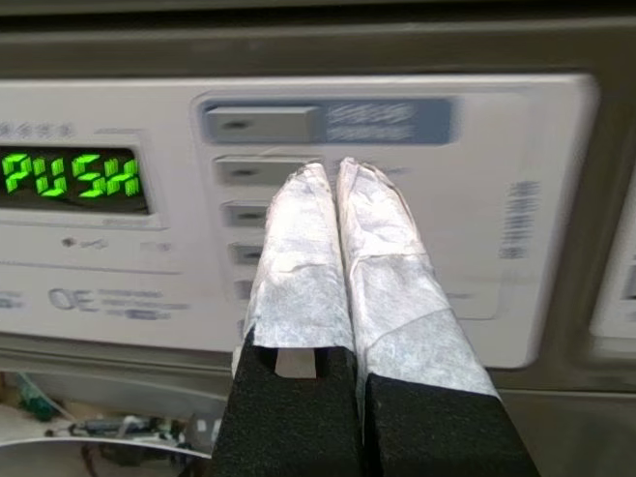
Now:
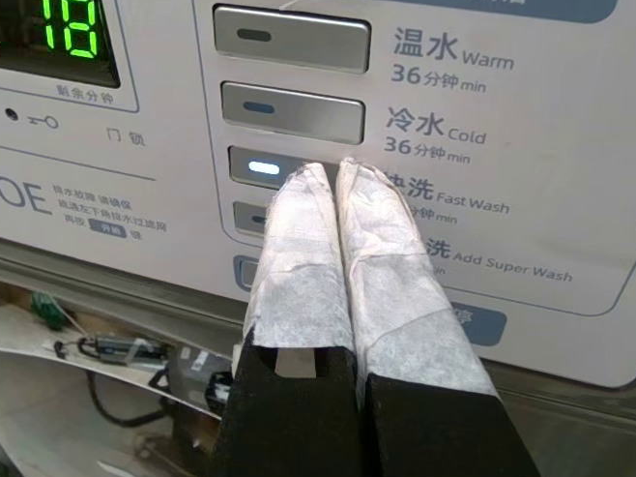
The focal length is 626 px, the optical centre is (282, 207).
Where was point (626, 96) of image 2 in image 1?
[474, 181]
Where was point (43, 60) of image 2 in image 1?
[94, 203]
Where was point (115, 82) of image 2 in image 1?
[148, 212]
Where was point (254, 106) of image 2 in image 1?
[247, 216]
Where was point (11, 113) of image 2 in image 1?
[67, 242]
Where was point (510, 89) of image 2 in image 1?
[406, 186]
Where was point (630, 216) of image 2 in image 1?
[495, 251]
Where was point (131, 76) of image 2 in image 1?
[161, 207]
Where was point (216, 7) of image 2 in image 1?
[216, 159]
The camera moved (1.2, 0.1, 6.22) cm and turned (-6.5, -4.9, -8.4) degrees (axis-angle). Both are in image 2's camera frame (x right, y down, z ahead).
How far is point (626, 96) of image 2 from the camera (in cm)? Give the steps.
Match in image 1: (474, 181)
Lens distortion: small
Without the rotation = (474, 181) rotated by (6.5, 4.9, 8.4) degrees = (543, 141)
Shift in x = 543 - 626 = -83 px
Pixels from centre = 543 - 282 = 261 px
Depth = (focal length × move right - pixels from centre × move ahead) / shift = (626 × 1.2 - 261 × 6.22) / (-83) = (751.2 - 1623.42) / (-83) = -872.22 / (-83) = 10.5 cm
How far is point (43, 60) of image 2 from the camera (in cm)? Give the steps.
Match in image 1: (94, 203)
Lens distortion: small
Without the rotation = (94, 203) rotated by (6.5, 4.9, 8.4) degrees = (157, 109)
Shift in x = 157 - 43 = 114 px
Pixels from centre = 157 - 282 = -125 px
Depth = (focal length × move right - pixels from centre × move ahead) / shift = (626 × 1.2 - (-125) × 6.22) / 114 = (751.2 - (-777.5)) / 114 = 1528.7 / 114 = 13.4 cm
